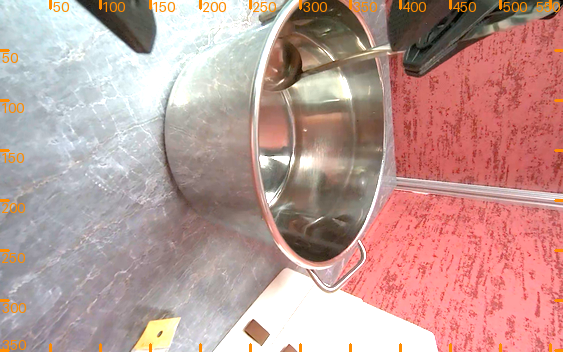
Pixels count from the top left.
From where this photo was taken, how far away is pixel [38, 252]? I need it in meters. approx. 0.222 m
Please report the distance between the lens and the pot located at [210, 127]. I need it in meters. approx. 0.221 m
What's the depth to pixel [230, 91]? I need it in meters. approx. 0.203 m
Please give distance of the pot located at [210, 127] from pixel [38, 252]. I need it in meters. approx. 0.188 m
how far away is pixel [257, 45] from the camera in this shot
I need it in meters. approx. 0.194 m
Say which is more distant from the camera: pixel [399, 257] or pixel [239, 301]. pixel [399, 257]
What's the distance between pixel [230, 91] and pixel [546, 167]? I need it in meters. approx. 0.933 m
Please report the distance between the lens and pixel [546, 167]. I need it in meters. approx. 0.718 m
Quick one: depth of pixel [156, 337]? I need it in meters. approx. 0.297 m
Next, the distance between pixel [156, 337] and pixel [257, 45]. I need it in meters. approx. 0.321 m
